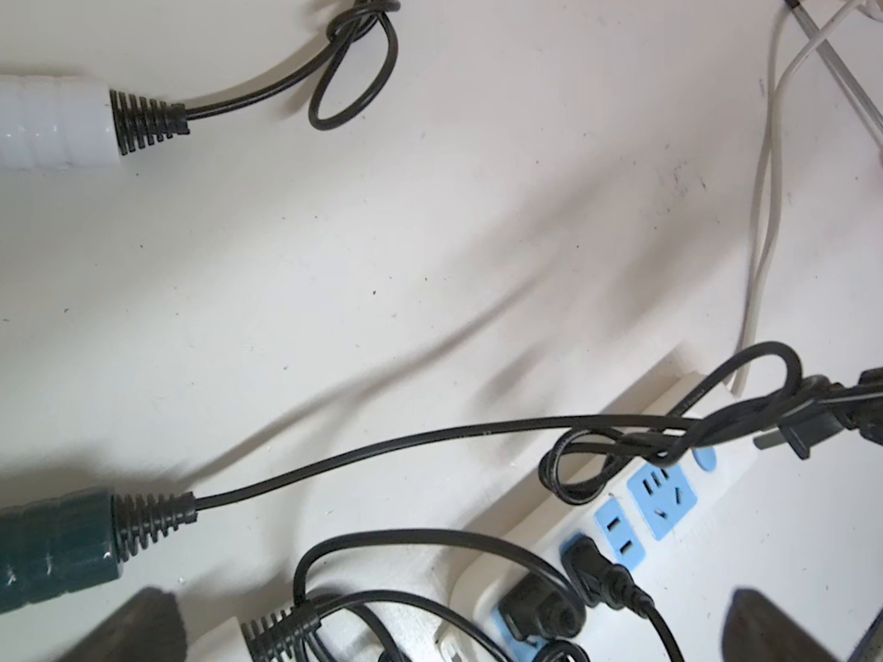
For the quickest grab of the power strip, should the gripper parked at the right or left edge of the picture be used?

Right

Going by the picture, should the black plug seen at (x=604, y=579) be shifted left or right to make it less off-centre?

Left

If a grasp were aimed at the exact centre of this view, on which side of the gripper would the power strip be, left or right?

Right

